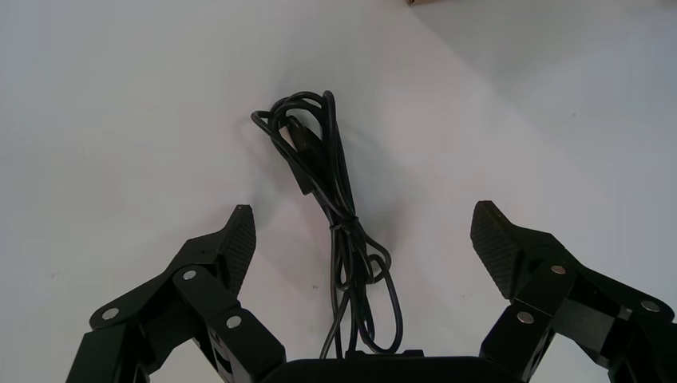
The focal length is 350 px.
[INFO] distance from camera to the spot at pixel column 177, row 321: 10.0 cm
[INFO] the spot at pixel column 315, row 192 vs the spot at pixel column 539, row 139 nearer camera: The spot at pixel column 315, row 192
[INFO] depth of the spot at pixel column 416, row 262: 22.3 cm
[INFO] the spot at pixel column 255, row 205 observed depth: 18.5 cm
